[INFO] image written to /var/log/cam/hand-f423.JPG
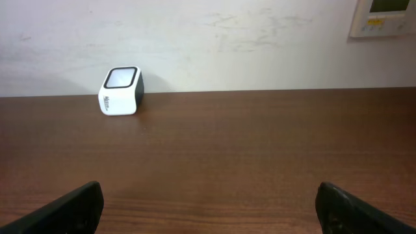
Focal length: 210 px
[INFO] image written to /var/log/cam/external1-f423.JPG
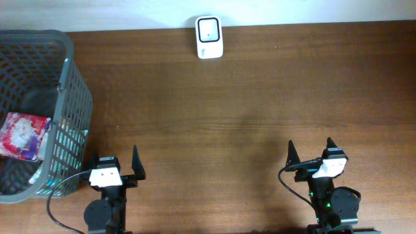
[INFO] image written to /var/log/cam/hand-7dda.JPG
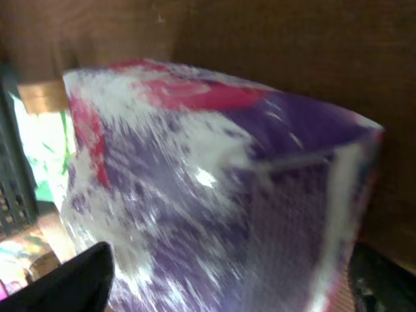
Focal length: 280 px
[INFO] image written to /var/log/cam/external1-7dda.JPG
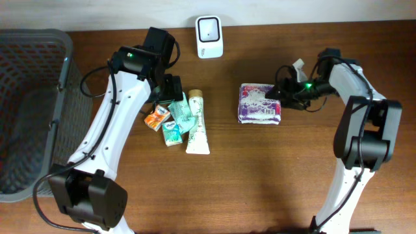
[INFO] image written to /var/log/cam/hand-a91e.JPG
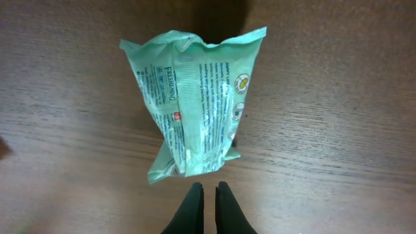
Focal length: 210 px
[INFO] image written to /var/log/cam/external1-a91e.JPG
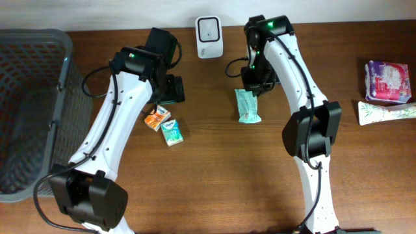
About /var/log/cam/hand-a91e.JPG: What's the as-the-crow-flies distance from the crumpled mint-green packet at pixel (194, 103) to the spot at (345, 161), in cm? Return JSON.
{"answer_cm": 18.1}
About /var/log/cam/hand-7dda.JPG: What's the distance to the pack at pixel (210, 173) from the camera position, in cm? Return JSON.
{"answer_cm": 6.8}
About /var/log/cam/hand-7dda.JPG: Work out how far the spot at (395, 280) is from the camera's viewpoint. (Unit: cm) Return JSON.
{"answer_cm": 6.6}
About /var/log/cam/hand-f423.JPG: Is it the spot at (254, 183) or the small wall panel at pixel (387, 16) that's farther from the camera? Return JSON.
{"answer": "small wall panel at pixel (387, 16)"}
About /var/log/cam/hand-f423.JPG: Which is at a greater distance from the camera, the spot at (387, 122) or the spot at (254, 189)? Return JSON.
{"answer": "spot at (387, 122)"}
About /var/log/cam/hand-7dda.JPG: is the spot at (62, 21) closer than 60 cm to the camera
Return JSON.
{"answer": true}
